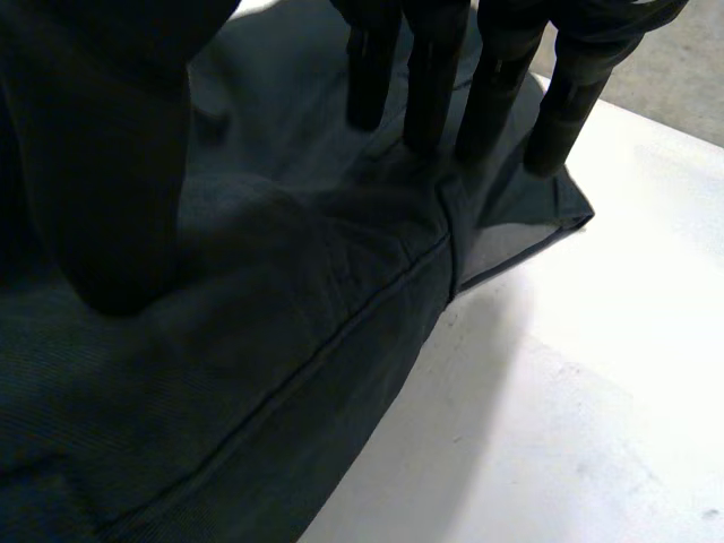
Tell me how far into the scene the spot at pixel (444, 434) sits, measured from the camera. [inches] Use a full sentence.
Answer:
The spot at pixel (444, 434) is at a depth of 5.8 in.
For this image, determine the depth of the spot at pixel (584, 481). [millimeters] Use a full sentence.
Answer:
Seen from the camera, the spot at pixel (584, 481) lies at a depth of 146 mm.
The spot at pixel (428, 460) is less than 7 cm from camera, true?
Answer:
no
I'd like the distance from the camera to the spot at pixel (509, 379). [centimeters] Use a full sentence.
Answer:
The estimated depth of the spot at pixel (509, 379) from the camera is 17.3 cm.
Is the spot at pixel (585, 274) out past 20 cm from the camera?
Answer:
yes
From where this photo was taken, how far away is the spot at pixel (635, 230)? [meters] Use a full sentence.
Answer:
The distance from the camera to the spot at pixel (635, 230) is 0.297 m.
